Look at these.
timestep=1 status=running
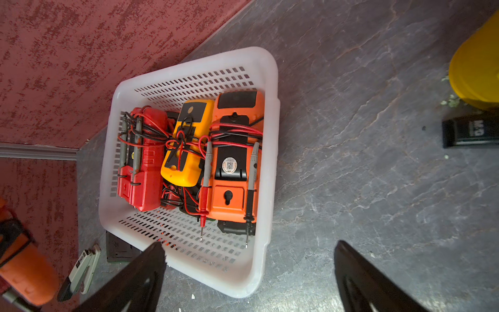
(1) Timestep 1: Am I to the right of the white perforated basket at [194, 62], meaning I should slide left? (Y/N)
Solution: Y
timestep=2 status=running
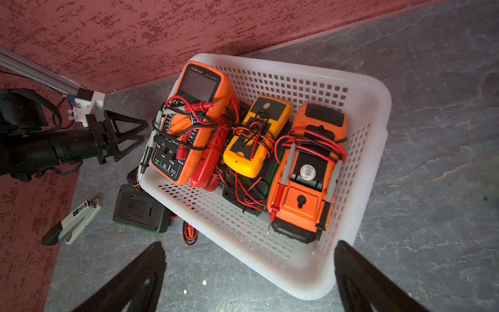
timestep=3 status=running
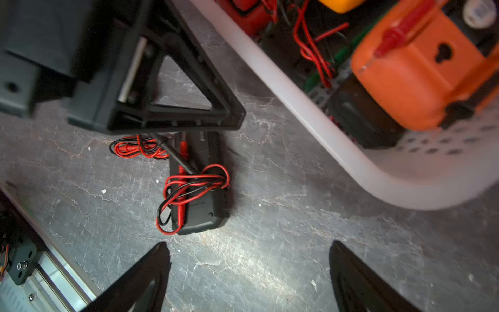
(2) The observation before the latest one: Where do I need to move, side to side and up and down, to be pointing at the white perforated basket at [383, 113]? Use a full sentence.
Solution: Move 15.9 centimeters to the right and 3.4 centimeters up to align with the white perforated basket at [383, 113].
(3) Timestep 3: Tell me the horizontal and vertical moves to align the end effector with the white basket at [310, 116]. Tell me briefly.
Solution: 4.0 centimeters to the right and 5.8 centimeters up, roughly.
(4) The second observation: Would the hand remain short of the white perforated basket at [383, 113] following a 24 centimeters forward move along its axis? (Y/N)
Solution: N
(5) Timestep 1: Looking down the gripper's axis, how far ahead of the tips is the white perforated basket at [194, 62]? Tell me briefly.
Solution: Approximately 21.1 centimeters.
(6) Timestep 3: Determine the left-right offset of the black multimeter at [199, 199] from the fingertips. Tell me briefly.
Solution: For the black multimeter at [199, 199]: 5.3 centimeters to the left.
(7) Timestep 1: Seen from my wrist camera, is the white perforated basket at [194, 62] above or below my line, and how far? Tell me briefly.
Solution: 8.4 centimeters up relative to the gripper axis.
